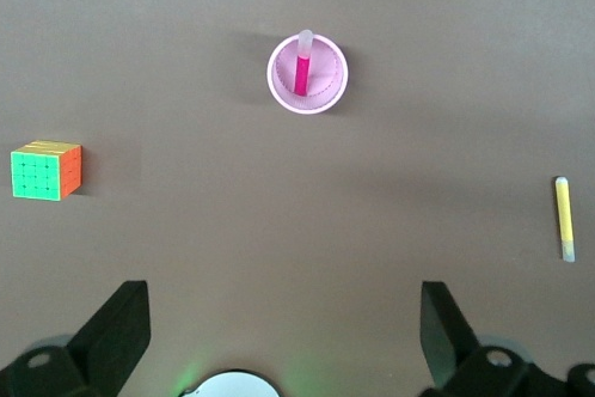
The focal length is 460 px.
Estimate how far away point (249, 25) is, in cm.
59.8
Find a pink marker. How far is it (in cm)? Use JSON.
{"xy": [305, 38], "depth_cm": 49.7}
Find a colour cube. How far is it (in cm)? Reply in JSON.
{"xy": [44, 165], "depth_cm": 57.3}
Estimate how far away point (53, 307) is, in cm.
68.3
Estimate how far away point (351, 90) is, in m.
0.621
